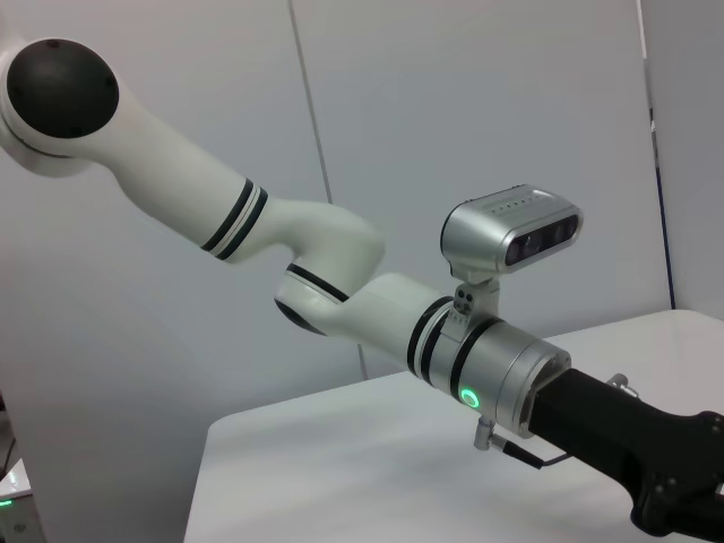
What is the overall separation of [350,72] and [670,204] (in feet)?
1.404

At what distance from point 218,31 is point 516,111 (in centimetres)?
35.6

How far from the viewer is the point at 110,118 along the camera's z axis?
0.472 meters

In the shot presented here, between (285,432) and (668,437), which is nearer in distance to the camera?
(668,437)

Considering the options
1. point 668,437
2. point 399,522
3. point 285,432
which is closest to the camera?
point 668,437

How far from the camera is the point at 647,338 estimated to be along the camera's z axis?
827mm

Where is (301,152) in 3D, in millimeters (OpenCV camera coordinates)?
(-80, -142, 806)

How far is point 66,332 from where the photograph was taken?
79.8 cm

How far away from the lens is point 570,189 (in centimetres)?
85.3

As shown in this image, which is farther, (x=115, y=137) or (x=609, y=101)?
(x=609, y=101)

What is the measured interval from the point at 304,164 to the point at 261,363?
9.71 inches

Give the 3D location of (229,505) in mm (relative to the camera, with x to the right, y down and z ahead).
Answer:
(-127, 210, 623)

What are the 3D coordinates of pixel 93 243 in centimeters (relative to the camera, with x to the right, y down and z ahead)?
(-31.2, -3.3, 77.9)

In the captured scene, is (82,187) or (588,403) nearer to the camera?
(588,403)

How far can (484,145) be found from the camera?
82.9 cm

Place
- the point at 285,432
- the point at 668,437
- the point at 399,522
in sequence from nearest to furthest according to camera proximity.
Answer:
the point at 668,437
the point at 399,522
the point at 285,432

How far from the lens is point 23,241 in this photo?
77.2 cm

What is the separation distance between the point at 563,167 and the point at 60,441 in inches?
27.16

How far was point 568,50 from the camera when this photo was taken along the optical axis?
2.668ft

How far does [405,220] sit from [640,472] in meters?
0.499

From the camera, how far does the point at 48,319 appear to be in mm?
793

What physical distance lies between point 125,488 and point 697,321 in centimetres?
73.2

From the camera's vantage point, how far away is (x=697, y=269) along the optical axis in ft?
2.821
